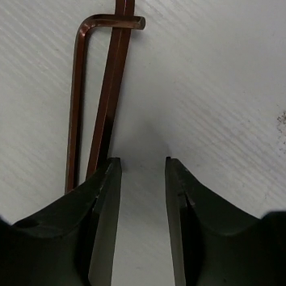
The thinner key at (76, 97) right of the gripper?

no

